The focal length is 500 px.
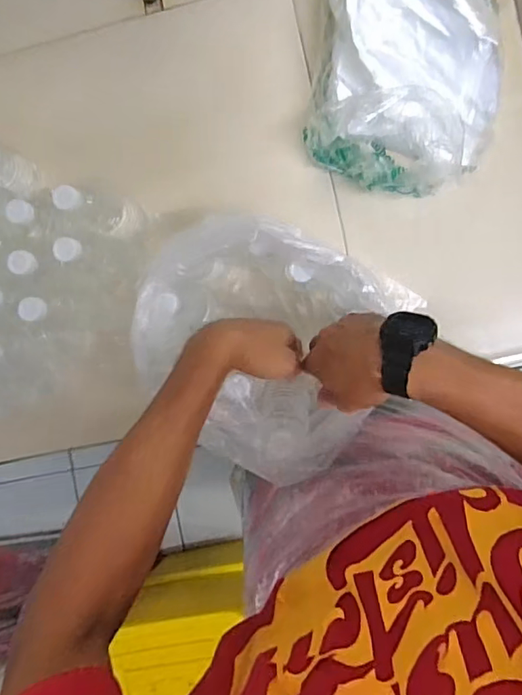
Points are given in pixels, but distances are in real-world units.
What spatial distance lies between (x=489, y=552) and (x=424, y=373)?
0.130m

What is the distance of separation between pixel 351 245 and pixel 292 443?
0.992ft

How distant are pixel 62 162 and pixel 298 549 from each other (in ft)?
2.094

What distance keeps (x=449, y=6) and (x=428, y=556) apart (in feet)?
2.045

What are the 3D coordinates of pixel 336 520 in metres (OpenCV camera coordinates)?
(0.066, 0.145, 0.444)

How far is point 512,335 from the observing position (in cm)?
78.0

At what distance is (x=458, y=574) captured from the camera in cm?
31.2

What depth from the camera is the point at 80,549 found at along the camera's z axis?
1.226ft

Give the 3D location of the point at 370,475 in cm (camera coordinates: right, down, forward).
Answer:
(10.0, 11.4, 46.8)

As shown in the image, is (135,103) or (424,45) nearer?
(424,45)

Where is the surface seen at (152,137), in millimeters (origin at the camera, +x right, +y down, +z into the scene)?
(-166, -324, 747)

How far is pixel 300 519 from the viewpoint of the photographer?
500 millimetres

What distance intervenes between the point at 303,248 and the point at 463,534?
0.920 ft

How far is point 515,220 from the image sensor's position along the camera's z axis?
26.28 inches

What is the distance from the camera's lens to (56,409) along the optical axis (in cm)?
84.1

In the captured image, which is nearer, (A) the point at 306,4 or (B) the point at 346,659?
(B) the point at 346,659

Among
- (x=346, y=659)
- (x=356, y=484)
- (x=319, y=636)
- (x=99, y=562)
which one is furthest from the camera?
(x=356, y=484)

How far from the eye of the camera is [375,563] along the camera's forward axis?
35.7 cm

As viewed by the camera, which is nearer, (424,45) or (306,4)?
(424,45)

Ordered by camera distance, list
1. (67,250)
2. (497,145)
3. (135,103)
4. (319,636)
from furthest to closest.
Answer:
1. (135,103)
2. (497,145)
3. (67,250)
4. (319,636)

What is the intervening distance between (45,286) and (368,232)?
0.445 meters

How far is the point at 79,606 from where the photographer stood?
0.357 metres

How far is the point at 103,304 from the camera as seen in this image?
2.400 ft
